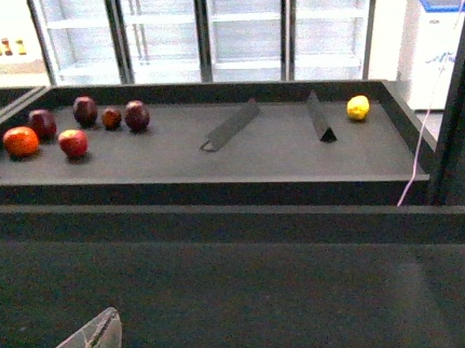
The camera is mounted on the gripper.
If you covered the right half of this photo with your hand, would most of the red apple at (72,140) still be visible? yes
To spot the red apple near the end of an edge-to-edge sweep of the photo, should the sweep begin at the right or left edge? right
